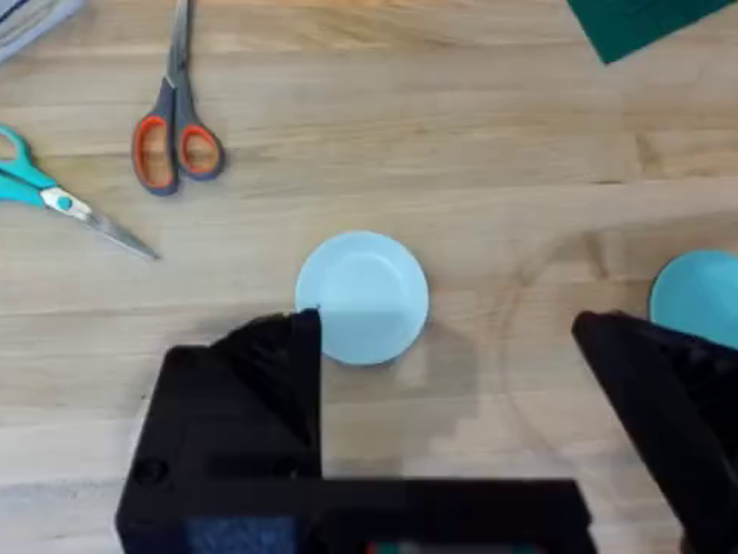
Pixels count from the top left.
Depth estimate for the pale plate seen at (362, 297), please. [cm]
48.6 centimetres

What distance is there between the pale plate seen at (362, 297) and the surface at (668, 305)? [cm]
27.3 centimetres

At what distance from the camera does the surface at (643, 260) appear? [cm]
53.0 centimetres

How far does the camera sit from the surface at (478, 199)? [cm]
51.8 centimetres

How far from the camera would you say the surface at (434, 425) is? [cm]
48.4 centimetres

